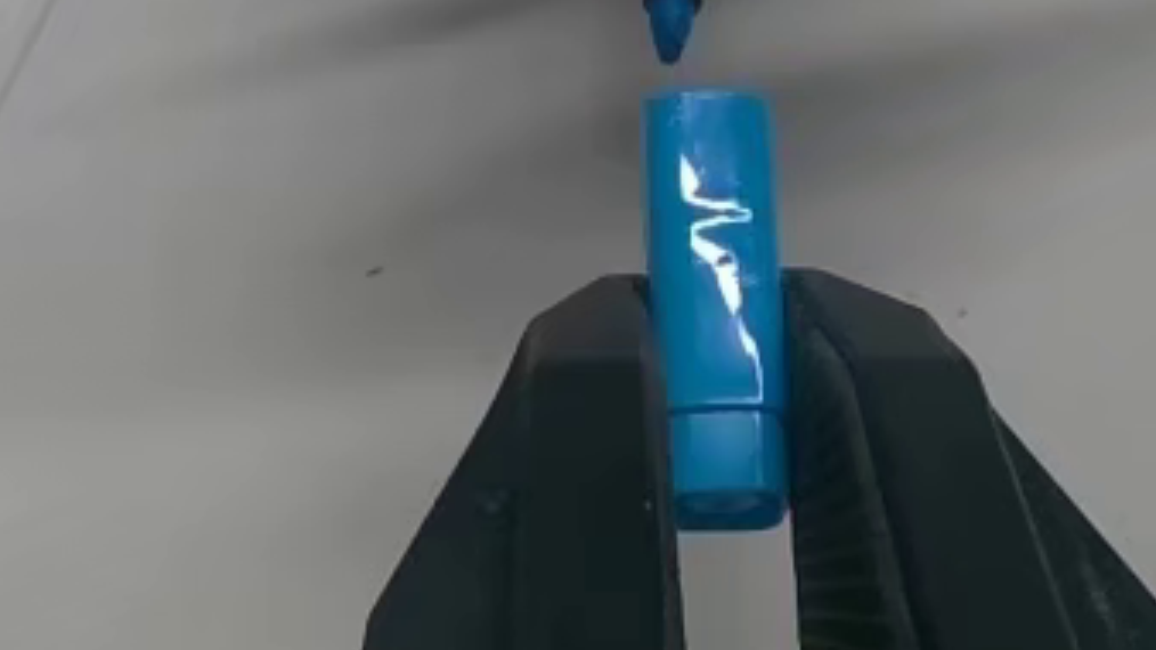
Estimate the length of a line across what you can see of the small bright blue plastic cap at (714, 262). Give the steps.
Real size ≈ 3.3 cm
Edges: (707, 89), (725, 530)
Size in the image = sqrt((725 - 707)^2 + (530 - 89)^2) = 441 px
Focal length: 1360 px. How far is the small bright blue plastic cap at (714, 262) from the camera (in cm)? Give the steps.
Distance = focal length * real size / size in the image = 1360 * 3.3 / 441 = 10.2 cm
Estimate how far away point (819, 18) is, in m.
0.202
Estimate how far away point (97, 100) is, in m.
0.287
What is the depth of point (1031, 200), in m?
0.166
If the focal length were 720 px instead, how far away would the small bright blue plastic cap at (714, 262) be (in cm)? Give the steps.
Distance = focal length * real size / size in the image = 720 * 3.3 / 441 = 5.4 cm
